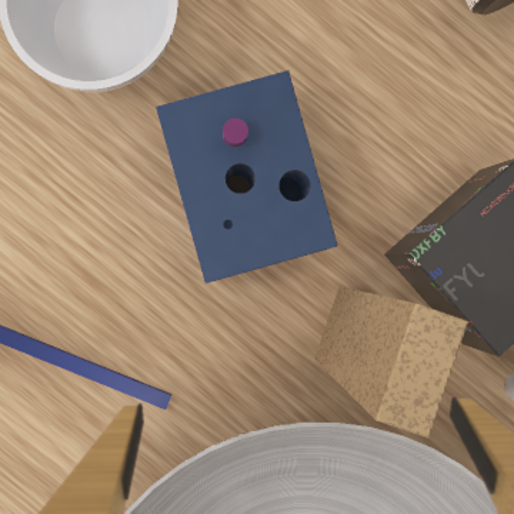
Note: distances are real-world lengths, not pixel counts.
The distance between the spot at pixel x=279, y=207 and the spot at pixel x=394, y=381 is 12.3 centimetres.
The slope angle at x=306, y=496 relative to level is 29 deg.
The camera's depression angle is 86 deg.
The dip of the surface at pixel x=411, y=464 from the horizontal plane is 47 deg.
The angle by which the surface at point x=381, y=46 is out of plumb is 90 deg.
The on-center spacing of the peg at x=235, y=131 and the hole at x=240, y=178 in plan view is 2.3 centimetres.
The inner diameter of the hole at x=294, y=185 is 1.7 centimetres.
